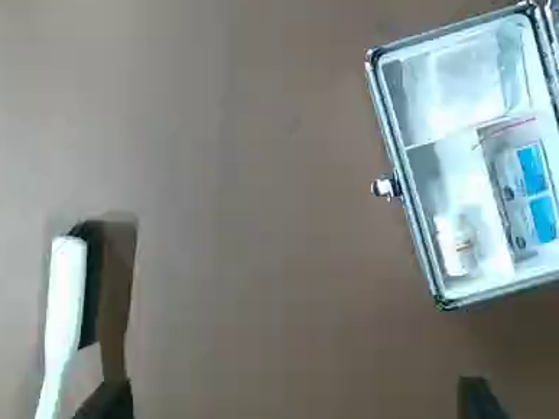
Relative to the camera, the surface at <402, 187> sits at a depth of 0.51 m.
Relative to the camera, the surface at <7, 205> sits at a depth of 0.68 m.
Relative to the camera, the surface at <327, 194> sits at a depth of 0.63 m.
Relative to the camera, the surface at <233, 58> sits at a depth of 0.62 m.
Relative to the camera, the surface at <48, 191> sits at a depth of 0.67 m.
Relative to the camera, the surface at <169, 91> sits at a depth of 0.64 m.
